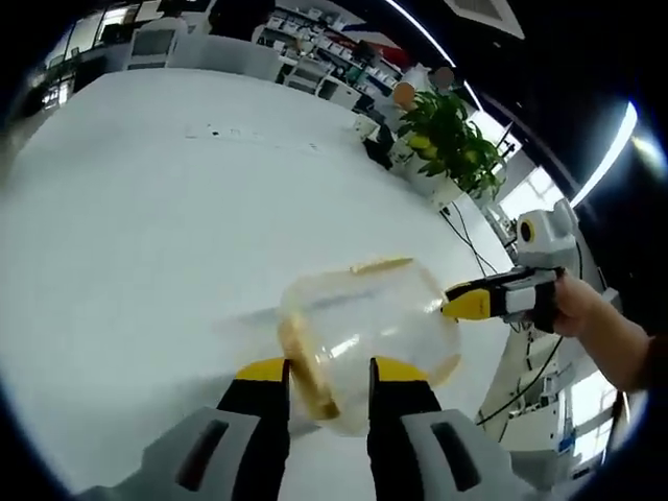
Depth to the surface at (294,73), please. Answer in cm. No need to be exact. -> 198 cm.
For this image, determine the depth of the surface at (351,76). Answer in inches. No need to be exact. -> 115 in.
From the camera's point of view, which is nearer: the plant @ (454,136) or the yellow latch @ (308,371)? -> The yellow latch.
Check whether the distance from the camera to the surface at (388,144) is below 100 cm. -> Yep.
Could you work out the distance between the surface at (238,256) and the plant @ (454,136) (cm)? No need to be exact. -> 59 cm.
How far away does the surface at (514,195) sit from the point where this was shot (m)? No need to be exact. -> 3.88 m.
